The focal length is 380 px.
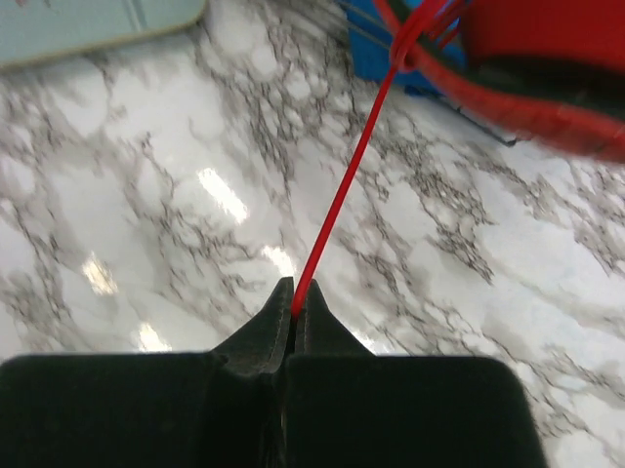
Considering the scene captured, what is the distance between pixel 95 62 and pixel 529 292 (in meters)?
0.46

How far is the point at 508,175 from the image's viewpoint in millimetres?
373

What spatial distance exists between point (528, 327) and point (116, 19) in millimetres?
476

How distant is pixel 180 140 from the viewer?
13.69 inches

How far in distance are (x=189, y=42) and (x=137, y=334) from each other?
275 millimetres

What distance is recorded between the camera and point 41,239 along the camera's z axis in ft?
1.05

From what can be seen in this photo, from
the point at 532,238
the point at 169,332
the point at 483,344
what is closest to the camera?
the point at 169,332

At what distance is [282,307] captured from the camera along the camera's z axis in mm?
115

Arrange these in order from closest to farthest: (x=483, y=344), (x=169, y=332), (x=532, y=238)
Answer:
1. (x=169, y=332)
2. (x=483, y=344)
3. (x=532, y=238)

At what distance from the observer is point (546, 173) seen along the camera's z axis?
37.7cm

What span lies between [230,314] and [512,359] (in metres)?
0.25

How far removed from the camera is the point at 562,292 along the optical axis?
355 millimetres

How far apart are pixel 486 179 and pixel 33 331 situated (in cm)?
42.0

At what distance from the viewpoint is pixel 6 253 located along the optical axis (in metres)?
0.32

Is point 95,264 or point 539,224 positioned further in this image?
point 539,224

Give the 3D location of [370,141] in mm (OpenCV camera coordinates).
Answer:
(53, -90, 365)

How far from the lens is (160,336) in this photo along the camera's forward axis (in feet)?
1.03

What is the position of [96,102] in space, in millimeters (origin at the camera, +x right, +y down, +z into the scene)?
(-200, -122, 347)

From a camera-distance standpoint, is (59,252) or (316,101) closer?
(59,252)

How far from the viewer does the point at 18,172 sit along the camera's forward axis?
1.079ft

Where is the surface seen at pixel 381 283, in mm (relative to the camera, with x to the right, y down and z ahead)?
(59, 42, 341)

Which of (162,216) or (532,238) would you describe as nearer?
(162,216)

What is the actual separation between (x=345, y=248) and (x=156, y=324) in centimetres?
17.2
